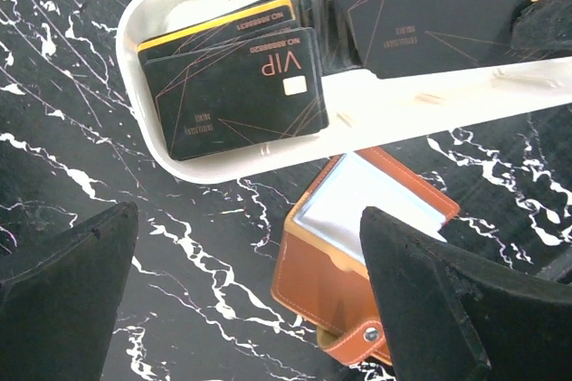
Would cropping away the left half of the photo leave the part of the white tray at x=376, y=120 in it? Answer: yes
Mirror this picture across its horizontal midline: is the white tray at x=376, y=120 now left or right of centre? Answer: right
